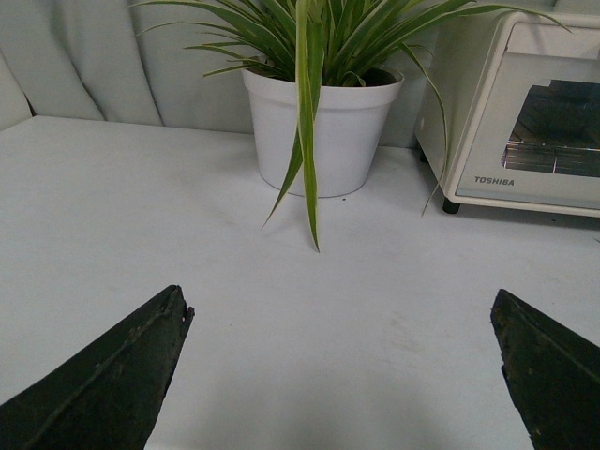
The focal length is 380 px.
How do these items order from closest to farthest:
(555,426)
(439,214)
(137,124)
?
(555,426) → (439,214) → (137,124)

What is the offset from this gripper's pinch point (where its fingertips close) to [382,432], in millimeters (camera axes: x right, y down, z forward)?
(39, 95, 113)

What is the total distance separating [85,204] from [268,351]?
0.946ft

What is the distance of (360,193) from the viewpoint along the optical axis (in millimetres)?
465

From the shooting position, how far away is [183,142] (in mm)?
585

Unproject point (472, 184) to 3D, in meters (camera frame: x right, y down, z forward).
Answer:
(0.178, -0.048, 0.383)

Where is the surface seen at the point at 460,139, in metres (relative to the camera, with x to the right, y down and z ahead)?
(0.158, -0.090, 0.367)

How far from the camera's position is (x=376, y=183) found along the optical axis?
1.611 ft

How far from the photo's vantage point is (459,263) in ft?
1.167

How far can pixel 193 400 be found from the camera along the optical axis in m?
0.224

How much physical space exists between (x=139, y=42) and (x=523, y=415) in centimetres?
61.0

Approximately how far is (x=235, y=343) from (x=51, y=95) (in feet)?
1.856

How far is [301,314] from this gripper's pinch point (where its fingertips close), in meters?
0.192

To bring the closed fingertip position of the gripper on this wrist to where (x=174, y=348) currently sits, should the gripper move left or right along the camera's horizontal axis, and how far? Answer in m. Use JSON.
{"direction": "left", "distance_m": 0.040}

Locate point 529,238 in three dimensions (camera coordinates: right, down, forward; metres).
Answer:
(0.246, 0.008, 0.398)

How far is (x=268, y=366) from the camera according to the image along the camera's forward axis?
0.813 ft

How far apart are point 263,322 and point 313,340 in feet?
0.130

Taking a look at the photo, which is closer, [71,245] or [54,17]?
[71,245]

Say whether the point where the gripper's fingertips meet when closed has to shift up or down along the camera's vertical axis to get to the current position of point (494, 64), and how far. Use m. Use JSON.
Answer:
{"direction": "up", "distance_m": 0.163}

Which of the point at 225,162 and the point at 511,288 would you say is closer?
the point at 511,288

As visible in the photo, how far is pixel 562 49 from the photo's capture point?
298mm

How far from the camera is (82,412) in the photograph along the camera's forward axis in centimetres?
6.1

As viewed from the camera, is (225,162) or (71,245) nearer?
(71,245)

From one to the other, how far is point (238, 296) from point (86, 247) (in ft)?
0.530

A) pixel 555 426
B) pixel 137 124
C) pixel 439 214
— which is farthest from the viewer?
pixel 137 124

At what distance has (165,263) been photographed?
0.333 m
